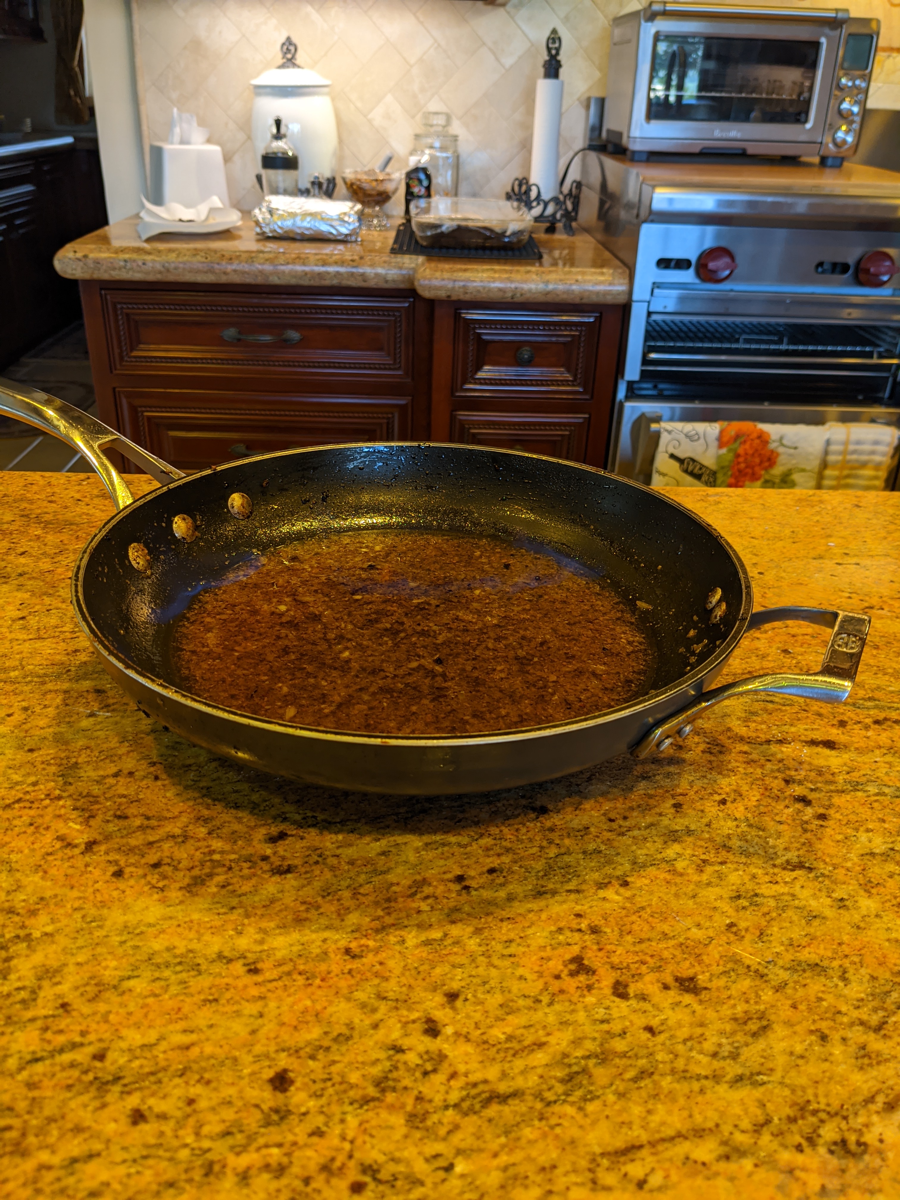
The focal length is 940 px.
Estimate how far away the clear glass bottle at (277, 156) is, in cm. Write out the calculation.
Opposite edges: (279, 117), (279, 194)
Physical size ≈ 16.5 cm
Apparent size = 194 - 117 = 77 px
Depth = focal length · physical size / apparent size = 940 · 16.5 / 77 = 201.4 cm
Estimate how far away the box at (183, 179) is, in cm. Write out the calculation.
Opposite edges: (150, 176), (226, 176)
Physical size ≈ 16.9 cm
Apparent size = 226 - 150 = 76 px
Depth = focal length · physical size / apparent size = 940 · 16.9 / 76 = 209.0 cm
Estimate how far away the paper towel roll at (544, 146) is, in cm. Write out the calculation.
Opposite edges: (548, 78), (543, 198)
Physical size ≈ 26.6 cm
Apparent size = √((548 - 543)² + (198 - 78)²) = 120 px
Depth = focal length · physical size / apparent size = 940 · 26.6 / 120 = 208.4 cm
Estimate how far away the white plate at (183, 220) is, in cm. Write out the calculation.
Opposite edges: (141, 217), (241, 217)
Physical size ≈ 20.4 cm
Apparent size = 241 - 141 = 100 px
Depth = focal length · physical size / apparent size = 940 · 20.4 / 100 = 191.8 cm
